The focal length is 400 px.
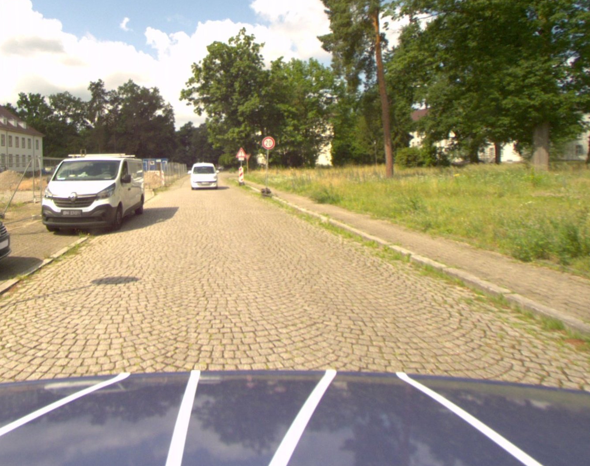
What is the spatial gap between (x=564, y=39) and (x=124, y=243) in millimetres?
36724

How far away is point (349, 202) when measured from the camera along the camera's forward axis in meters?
15.0

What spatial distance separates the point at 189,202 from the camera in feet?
57.3

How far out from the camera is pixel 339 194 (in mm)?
17779

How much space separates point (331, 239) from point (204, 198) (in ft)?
36.6

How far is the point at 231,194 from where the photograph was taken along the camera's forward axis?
68.9 feet

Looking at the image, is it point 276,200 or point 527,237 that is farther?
point 276,200

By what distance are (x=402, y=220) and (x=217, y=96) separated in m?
41.4

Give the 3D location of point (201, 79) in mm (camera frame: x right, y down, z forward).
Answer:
(-11494, -18737, 46149)

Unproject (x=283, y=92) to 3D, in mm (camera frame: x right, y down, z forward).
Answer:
(-1580, -16712, 47248)

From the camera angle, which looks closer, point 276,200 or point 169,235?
point 169,235

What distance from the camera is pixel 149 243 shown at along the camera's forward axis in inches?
335

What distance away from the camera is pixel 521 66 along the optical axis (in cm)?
3421

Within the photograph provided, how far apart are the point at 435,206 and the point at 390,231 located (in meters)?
3.45

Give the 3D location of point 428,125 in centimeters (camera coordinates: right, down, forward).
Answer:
(1650, -1424, 5671)

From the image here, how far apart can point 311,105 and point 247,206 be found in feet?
148

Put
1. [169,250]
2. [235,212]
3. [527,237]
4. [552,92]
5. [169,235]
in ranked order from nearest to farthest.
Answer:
1. [527,237]
2. [169,250]
3. [169,235]
4. [235,212]
5. [552,92]

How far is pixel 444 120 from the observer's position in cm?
5513

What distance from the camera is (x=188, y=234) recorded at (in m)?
9.45

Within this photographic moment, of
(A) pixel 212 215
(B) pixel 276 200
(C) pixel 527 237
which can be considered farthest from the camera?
(B) pixel 276 200

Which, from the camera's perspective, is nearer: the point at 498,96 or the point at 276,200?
the point at 276,200

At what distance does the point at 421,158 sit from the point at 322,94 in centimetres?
1666

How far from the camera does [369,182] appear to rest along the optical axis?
21530mm
